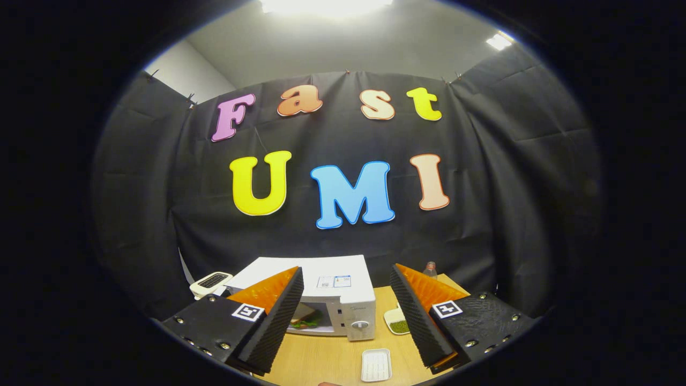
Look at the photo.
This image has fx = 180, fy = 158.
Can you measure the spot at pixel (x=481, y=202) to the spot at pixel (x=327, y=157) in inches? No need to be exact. 32 in
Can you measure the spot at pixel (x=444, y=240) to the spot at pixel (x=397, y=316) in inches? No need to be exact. 19 in
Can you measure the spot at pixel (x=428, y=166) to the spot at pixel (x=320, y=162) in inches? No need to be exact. 20 in
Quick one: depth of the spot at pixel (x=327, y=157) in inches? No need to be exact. 28 in
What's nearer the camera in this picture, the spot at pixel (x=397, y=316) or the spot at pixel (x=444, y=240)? the spot at pixel (x=397, y=316)
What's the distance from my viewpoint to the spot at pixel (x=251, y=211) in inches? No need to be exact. 27 in
